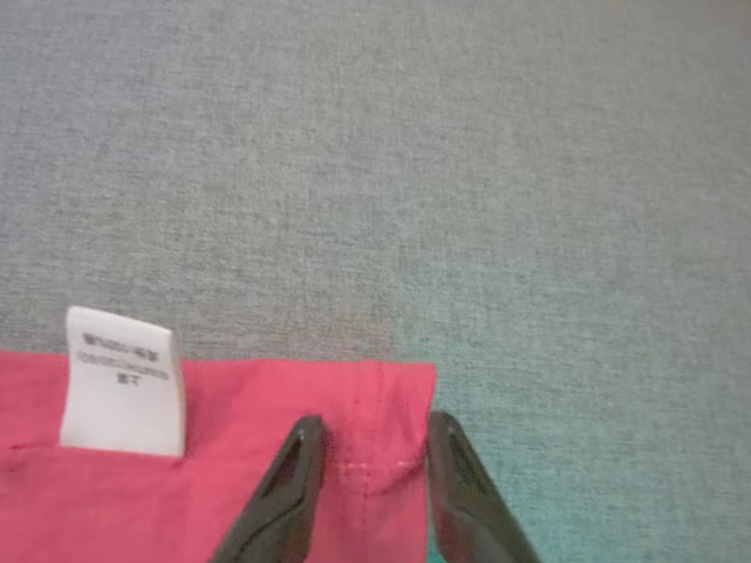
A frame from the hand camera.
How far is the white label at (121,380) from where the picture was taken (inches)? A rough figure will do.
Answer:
The depth is 4 in.
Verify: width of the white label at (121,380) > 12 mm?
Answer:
yep
